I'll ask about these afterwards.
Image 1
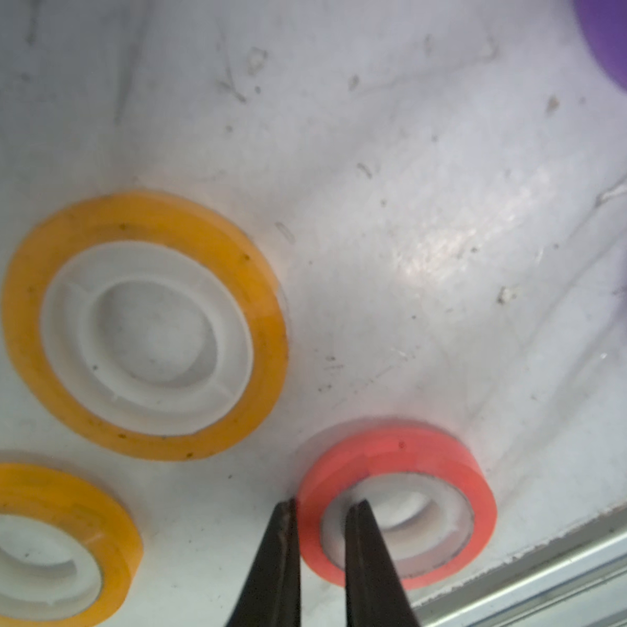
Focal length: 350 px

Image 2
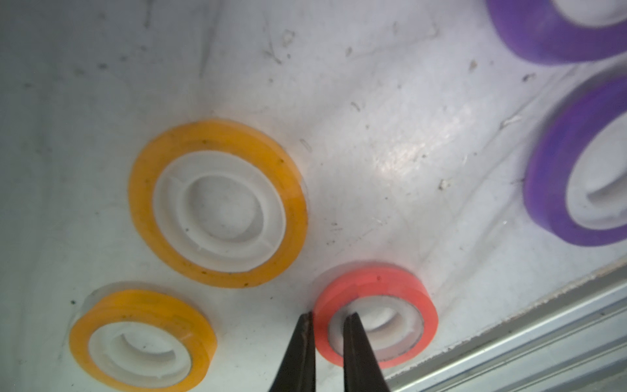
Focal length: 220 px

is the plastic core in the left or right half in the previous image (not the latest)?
left
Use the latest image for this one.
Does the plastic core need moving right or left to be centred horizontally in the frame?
right
